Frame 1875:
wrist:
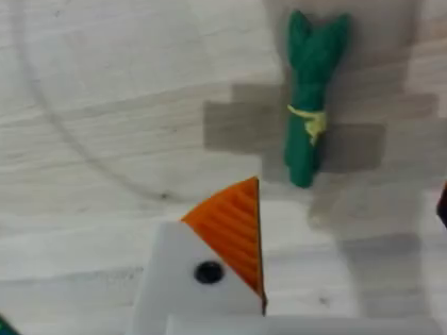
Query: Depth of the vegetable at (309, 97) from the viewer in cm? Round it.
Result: ~22 cm
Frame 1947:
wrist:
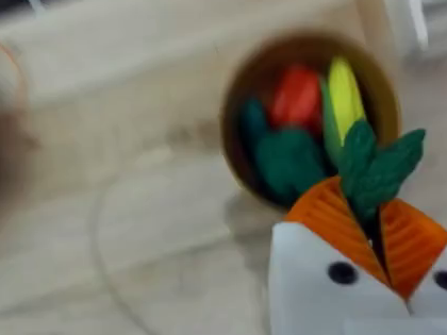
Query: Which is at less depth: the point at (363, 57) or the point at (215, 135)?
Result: the point at (363, 57)
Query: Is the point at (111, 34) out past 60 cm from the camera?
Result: no
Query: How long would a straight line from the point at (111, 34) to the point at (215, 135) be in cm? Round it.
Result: ~15 cm
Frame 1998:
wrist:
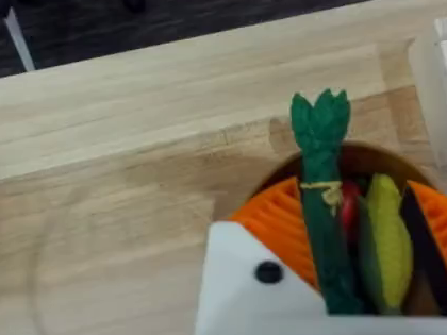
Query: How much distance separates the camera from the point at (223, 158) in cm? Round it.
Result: ~33 cm
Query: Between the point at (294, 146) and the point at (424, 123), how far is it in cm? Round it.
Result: ~12 cm
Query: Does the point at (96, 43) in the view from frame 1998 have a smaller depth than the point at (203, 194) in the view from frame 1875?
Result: no
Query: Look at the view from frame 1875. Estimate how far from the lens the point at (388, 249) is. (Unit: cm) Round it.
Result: ~29 cm
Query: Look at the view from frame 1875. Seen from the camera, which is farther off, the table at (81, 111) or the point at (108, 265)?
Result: the point at (108, 265)
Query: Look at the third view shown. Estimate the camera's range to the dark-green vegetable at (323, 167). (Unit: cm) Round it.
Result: ~22 cm
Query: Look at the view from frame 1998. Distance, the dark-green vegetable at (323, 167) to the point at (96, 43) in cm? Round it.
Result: ~126 cm
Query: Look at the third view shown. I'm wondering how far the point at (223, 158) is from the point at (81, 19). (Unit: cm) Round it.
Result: ~120 cm
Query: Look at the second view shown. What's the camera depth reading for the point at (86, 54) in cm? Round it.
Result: ~42 cm
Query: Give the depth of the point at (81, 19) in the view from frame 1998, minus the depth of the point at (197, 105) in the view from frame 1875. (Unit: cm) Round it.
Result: 108 cm
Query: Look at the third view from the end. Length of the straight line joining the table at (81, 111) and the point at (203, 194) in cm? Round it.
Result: ~10 cm
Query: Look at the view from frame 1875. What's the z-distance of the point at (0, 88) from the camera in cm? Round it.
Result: ~27 cm
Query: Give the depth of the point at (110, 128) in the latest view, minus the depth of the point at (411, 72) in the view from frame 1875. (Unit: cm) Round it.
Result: 12 cm
